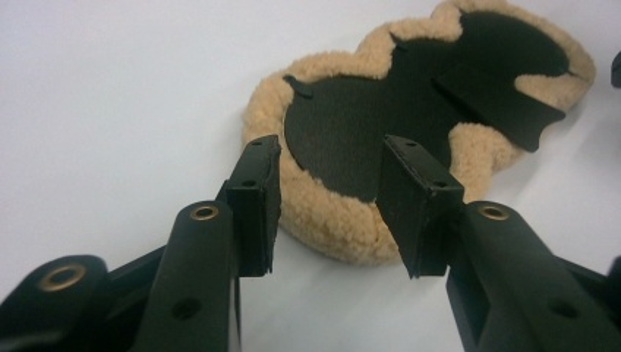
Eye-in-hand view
Of the spot at pixel (x=298, y=245) and the spot at pixel (x=532, y=103), which is a longer way from the camera? Tell me briefly. Farther: the spot at pixel (x=532, y=103)
Along the viewing direction, how far away is the spot at pixel (x=324, y=254)? Tell me briefly. It's about 15.7 centimetres away.
In terms of depth, which comes first from the camera: the spot at pixel (x=494, y=229) or the spot at pixel (x=447, y=311)? Tell me briefly. The spot at pixel (x=494, y=229) is closer to the camera.
Answer this for the image: the spot at pixel (x=81, y=75) closer to the camera than the spot at pixel (x=5, y=241)? No.
From the spot at pixel (x=5, y=241), how far is the spot at pixel (x=298, y=245)? Tell me briefly. About 13.0 centimetres apart.
How distant is the spot at pixel (x=447, y=311) from the spot at pixel (x=324, y=254)? Tell me briefly. Just about 6.4 centimetres.
